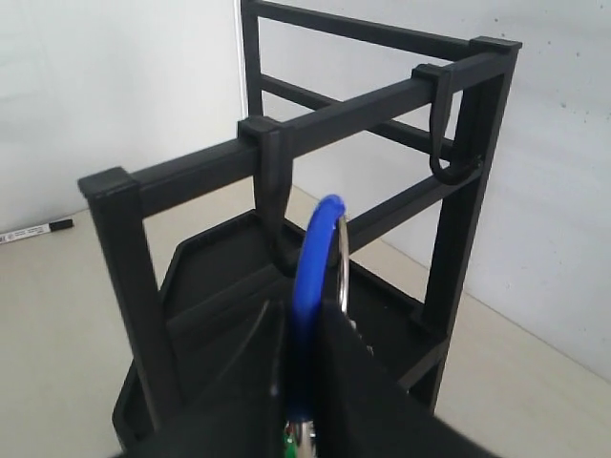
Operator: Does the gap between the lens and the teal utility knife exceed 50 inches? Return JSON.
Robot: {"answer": null}
Operator: Let me know the depth of the black marker pen. Use inches. Roughly is fine. Return JSON.
Robot: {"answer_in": 32}
